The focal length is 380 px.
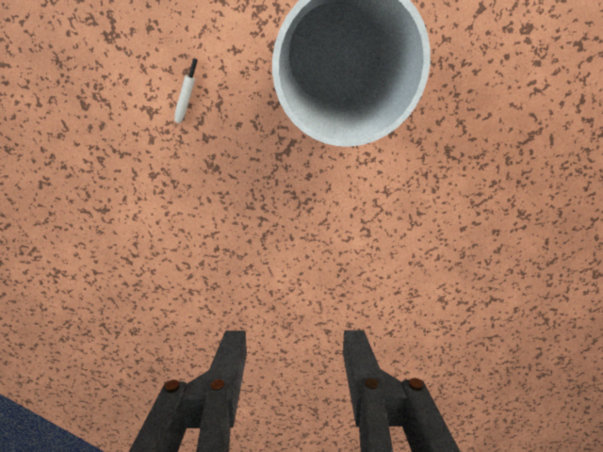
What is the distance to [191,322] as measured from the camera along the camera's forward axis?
1.300 ft

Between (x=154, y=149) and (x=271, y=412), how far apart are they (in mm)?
342

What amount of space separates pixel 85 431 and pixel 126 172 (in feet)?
1.231

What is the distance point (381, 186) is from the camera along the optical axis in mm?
322

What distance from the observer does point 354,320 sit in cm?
39.2

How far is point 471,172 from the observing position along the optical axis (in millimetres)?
316

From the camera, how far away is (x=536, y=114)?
29.3 cm

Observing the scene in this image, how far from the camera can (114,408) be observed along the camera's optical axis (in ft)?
1.515

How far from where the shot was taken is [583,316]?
38.6cm

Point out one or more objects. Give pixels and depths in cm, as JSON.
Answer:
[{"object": "mug", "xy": [350, 68], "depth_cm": 27.5}, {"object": "plug", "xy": [186, 93], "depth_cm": 28.2}]

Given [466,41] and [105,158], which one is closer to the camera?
[466,41]

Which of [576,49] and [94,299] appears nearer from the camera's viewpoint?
[576,49]

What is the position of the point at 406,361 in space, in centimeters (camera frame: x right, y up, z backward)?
(11.7, -15.1, -41.8)

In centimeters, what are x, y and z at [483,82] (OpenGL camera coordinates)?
(13.7, 10.8, -28.2)

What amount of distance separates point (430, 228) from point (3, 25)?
0.368 metres

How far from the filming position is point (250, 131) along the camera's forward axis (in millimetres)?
302

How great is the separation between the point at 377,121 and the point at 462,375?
1.145ft

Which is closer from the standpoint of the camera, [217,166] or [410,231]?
[217,166]
